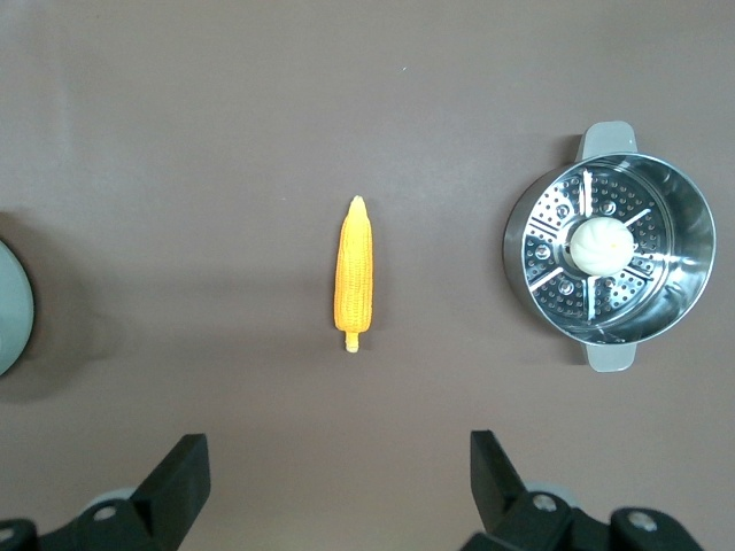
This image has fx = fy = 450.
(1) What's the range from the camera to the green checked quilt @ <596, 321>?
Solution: Not in view
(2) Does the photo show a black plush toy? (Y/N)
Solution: N
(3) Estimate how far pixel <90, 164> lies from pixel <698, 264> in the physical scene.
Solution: 0.805 m
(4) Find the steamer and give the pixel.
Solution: <555, 289>
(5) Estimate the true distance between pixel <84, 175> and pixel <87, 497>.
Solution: 0.475 m
